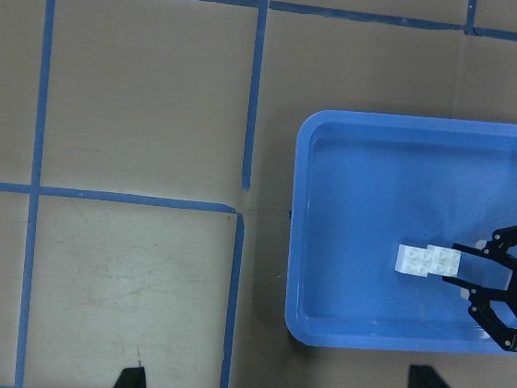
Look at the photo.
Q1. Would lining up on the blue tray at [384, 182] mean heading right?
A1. yes

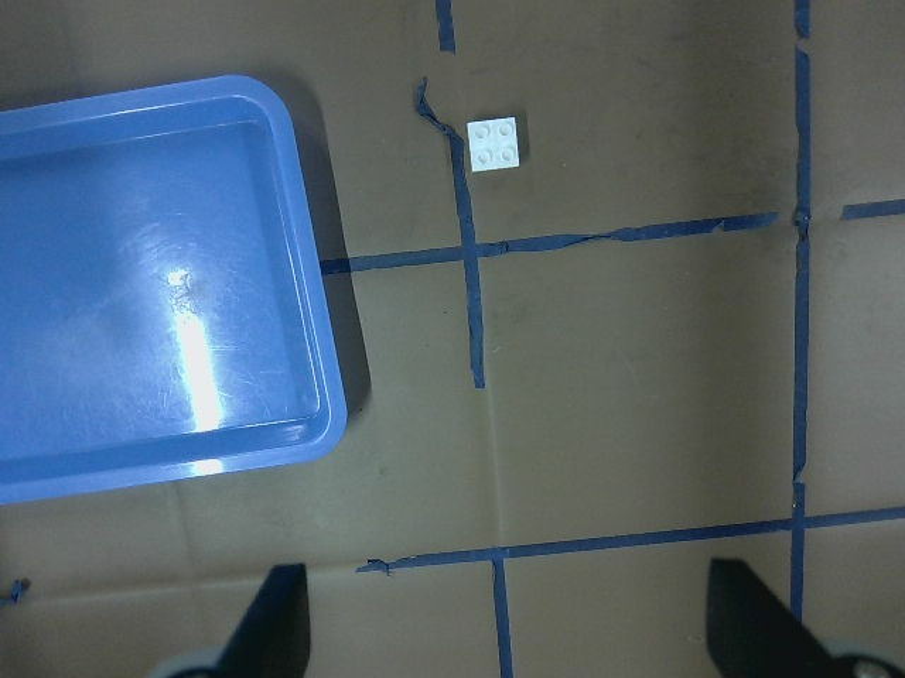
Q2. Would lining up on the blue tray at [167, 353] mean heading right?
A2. no

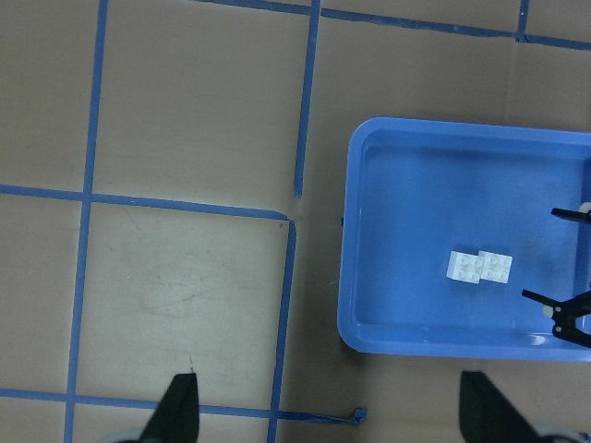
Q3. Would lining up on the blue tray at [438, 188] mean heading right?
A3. yes

